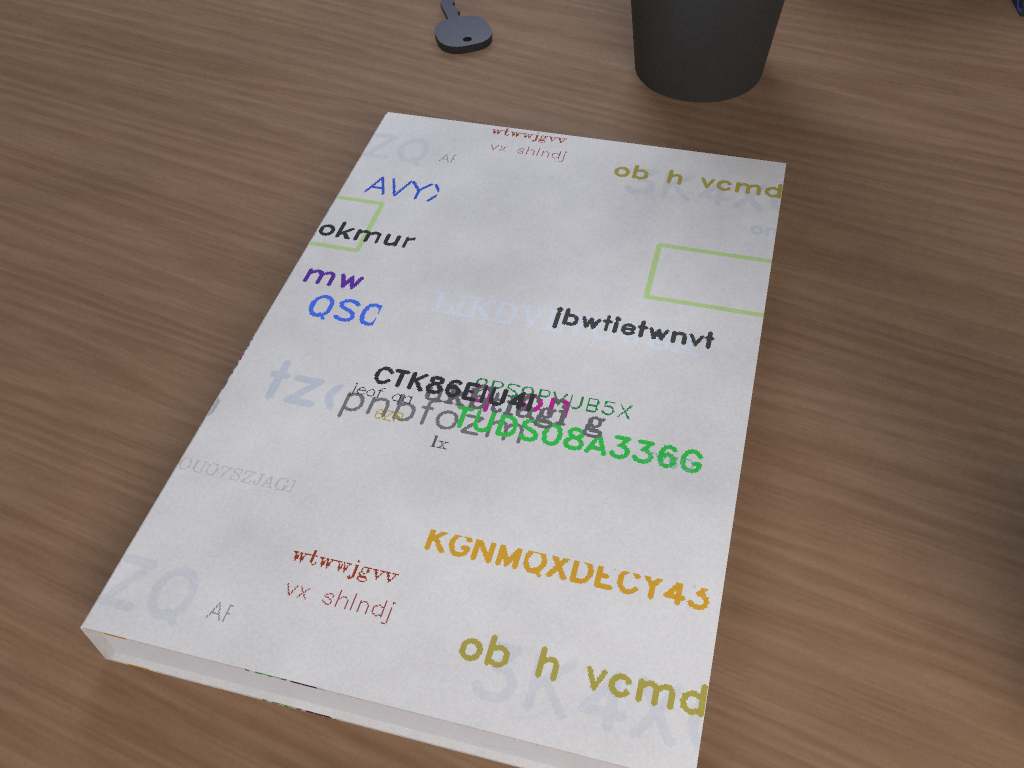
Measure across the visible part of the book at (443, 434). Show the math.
Physical size: about 15.0 cm
Endpoints: (215, 400), (739, 478)
Apparent size = sqrt((739 - 215)^2 + (478 - 400)^2) = 530 px
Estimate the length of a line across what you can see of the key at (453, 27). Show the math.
Physical size: about 2.4 cm
Endpoints: (435, 27), (489, 27)
Apparent size = 489 - 435 = 54 px
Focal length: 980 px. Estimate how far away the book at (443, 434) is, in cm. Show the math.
Distance = focal length * physical size / apparent size = 980 * 15.0 / 530 = 27.7 cm
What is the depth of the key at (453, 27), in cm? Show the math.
Distance = focal length * physical size / apparent size = 980 * 2.4 / 54 = 43.6 cm
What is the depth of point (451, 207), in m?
0.336
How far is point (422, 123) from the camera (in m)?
0.368
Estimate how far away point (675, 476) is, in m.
0.261
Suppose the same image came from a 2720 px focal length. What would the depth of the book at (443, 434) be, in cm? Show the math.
Distance = focal length * physical size / apparent size = 2720 * 15.0 / 530 = 77.0 cm
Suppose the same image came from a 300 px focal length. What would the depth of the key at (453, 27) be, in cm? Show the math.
Distance = focal length * physical size / apparent size = 300 * 2.4 / 54 = 13.3 cm
